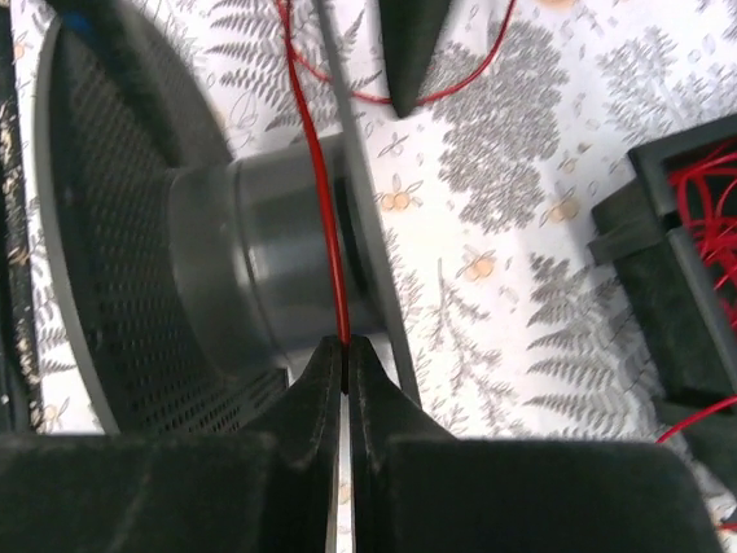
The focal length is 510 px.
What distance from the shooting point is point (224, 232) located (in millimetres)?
162

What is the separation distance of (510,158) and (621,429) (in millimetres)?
163

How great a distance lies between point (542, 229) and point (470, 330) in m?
0.07

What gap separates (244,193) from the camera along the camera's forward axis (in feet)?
0.55

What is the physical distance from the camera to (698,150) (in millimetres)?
219

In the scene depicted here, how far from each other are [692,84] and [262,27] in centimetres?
26.1

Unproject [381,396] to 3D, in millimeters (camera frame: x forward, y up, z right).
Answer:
(96, -23, 2)

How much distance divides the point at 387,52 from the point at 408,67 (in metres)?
0.01

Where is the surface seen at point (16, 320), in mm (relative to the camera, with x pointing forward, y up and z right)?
(312, -28, -223)

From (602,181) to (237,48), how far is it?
0.24 metres

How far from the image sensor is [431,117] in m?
0.31

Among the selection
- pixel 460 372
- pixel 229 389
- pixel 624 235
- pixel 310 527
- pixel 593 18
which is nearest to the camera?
pixel 310 527

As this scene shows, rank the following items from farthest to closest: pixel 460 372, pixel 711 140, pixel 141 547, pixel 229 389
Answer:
pixel 460 372, pixel 711 140, pixel 229 389, pixel 141 547

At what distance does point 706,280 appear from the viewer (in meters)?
0.21

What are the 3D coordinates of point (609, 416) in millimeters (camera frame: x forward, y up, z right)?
(278, -76, 131)

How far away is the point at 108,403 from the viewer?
0.378 ft

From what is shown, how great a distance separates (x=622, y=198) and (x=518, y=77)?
0.10 metres

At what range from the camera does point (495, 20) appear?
31.4cm

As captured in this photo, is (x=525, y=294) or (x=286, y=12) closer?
(x=525, y=294)

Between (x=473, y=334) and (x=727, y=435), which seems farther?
(x=473, y=334)

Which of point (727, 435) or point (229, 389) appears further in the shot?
point (727, 435)

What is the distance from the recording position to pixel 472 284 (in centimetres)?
29.1

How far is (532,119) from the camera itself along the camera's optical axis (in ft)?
1.00
